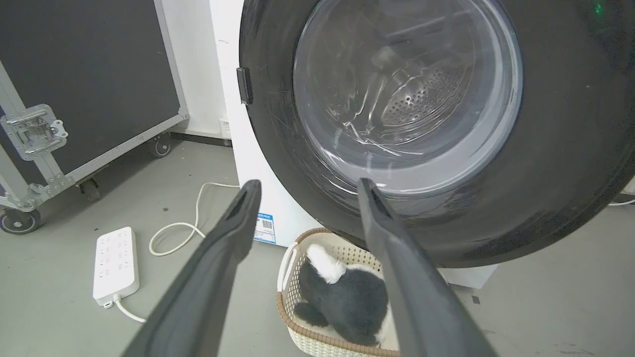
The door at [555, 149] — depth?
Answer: 30.6 cm
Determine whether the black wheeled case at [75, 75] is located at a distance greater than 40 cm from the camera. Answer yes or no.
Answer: Yes
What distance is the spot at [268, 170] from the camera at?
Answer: 53.3 cm
